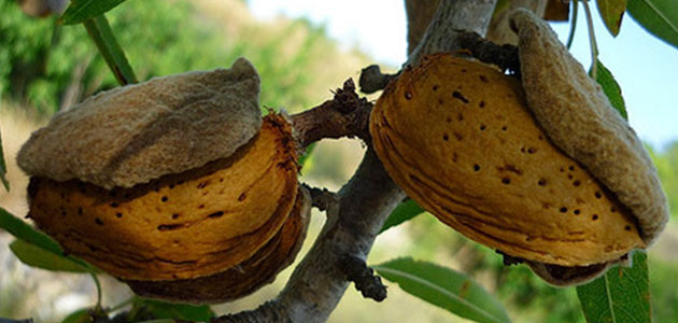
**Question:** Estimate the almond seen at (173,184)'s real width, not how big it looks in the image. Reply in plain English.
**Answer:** I'd estimate 1.2 in.

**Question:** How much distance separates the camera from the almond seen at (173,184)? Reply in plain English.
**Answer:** 5.2 in, roughly.

